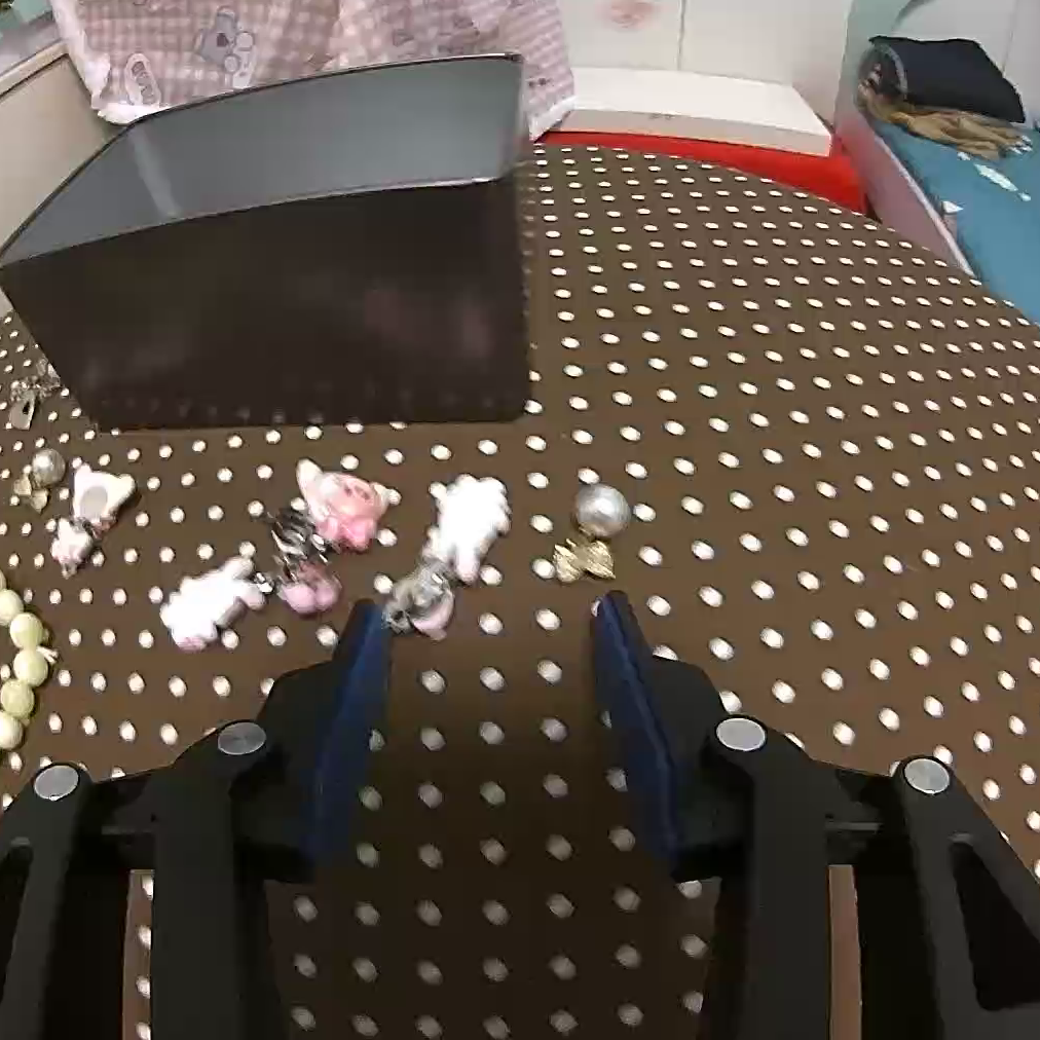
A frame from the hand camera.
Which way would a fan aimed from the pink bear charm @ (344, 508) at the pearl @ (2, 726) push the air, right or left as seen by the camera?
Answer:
left
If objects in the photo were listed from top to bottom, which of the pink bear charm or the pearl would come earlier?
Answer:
the pink bear charm
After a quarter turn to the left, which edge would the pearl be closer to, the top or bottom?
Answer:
bottom
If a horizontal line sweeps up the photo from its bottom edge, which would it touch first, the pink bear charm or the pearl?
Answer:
the pearl
